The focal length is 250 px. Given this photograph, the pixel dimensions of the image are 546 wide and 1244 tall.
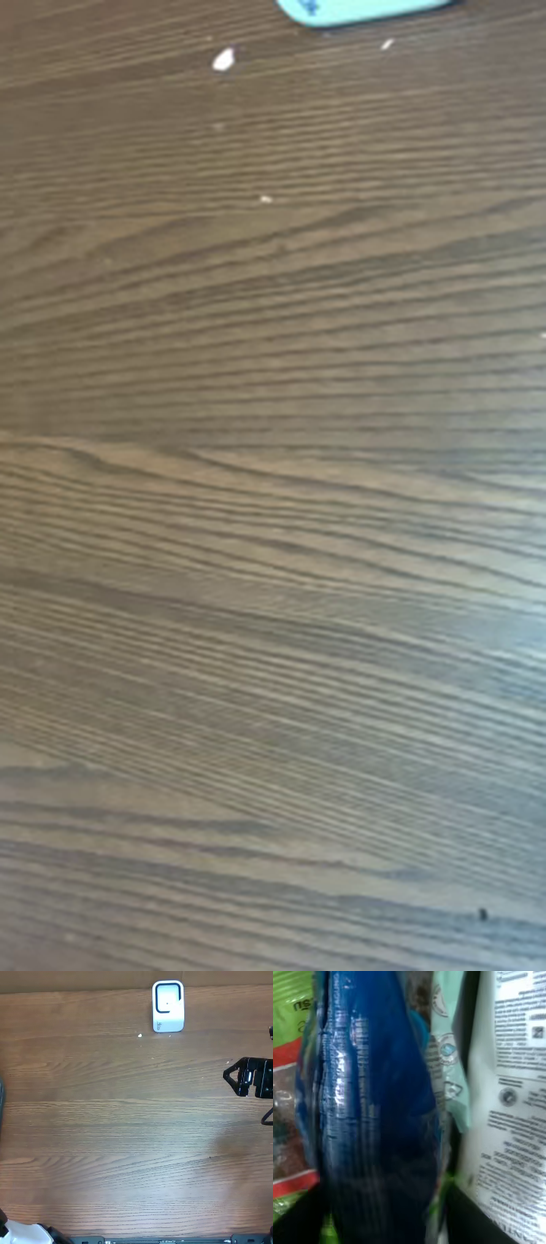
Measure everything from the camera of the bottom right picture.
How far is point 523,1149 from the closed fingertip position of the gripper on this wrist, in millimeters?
62

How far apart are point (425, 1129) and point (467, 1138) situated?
0.062m

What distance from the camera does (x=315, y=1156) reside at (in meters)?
0.074

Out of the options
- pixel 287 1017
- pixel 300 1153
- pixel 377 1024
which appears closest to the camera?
pixel 377 1024

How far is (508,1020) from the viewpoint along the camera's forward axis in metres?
0.102

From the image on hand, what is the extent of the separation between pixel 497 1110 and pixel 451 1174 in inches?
1.83

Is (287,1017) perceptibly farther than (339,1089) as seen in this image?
Yes

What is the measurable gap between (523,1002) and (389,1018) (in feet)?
0.202

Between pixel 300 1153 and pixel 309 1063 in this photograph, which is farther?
pixel 300 1153

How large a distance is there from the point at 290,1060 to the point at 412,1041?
0.166ft

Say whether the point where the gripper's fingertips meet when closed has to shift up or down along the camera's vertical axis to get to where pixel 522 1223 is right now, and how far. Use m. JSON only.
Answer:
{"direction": "down", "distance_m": 0.017}

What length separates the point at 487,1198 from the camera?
0.397ft

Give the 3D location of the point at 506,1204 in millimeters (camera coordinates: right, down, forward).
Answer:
(43, 44, 116)

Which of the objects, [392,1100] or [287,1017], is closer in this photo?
[392,1100]

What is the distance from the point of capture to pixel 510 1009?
0.101m

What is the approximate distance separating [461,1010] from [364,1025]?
0.226 ft

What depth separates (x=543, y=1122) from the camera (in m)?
0.101

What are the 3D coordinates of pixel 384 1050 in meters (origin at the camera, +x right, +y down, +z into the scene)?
(-0.006, -0.015, 0.063)

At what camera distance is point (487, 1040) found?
11.0 centimetres

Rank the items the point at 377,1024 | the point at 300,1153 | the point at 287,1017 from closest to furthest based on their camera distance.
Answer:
the point at 377,1024 < the point at 287,1017 < the point at 300,1153

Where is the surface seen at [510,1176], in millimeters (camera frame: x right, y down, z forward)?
(44, 30, 113)

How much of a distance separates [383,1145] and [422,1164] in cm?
1.3

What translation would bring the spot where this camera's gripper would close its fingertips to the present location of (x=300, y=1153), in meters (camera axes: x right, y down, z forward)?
(-0.039, -0.013, 0.016)

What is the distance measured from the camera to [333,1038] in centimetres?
6.1

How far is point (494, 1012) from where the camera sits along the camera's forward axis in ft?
0.345

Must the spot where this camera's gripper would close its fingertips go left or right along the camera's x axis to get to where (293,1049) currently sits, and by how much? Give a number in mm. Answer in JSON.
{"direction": "left", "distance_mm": 31}

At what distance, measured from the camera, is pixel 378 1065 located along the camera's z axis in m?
0.063
